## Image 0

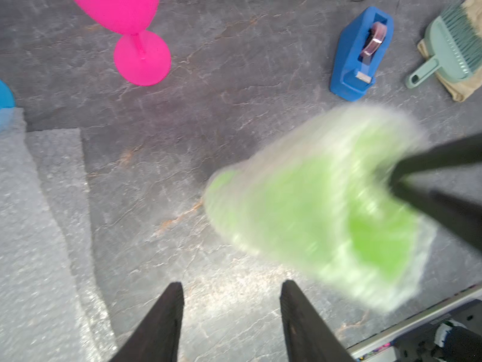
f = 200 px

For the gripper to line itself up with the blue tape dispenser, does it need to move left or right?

right

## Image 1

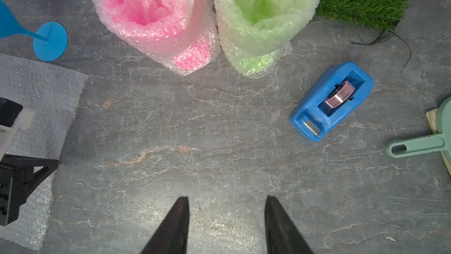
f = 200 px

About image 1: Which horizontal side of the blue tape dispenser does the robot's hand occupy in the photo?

left

